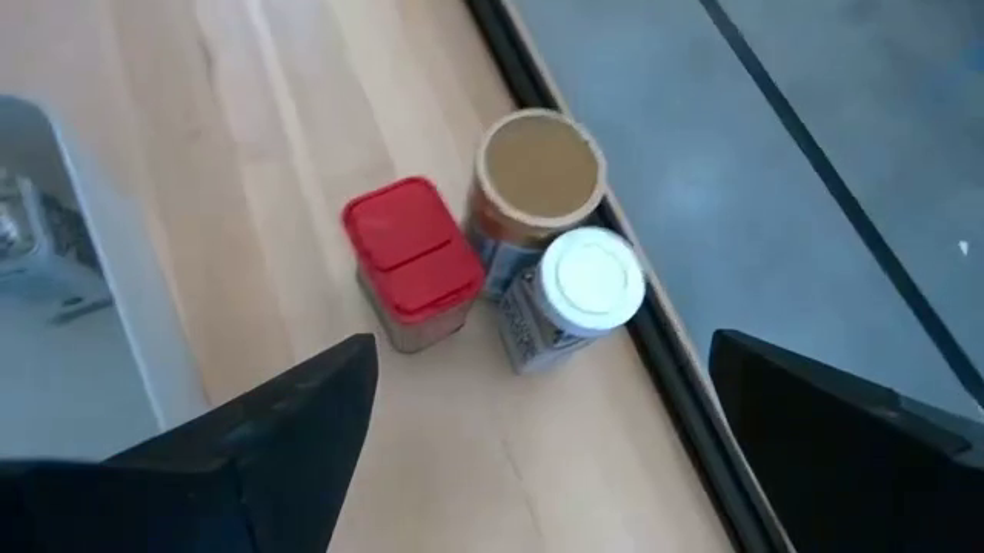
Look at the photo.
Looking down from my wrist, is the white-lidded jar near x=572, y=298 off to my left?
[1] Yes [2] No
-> [2]
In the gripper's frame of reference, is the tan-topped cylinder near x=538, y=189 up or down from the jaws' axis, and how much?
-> 0.6 inches up.
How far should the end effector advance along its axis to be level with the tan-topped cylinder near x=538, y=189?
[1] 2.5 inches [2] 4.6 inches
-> [2]
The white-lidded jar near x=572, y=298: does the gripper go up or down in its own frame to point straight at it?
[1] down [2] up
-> [1]
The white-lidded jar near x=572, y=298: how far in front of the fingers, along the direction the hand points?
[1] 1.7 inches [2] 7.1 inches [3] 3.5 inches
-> [3]
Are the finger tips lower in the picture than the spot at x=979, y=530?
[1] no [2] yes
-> [1]
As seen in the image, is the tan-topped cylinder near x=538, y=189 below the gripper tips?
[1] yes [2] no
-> [2]
